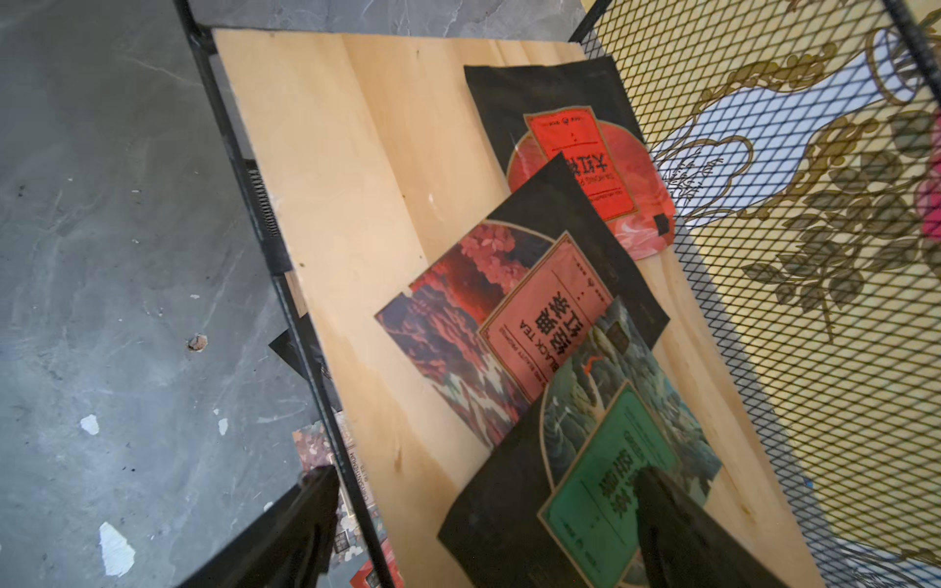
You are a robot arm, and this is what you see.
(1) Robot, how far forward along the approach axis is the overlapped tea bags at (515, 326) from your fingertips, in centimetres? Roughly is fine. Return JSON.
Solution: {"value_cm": 3}
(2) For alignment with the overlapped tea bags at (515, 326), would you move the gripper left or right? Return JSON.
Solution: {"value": "right"}
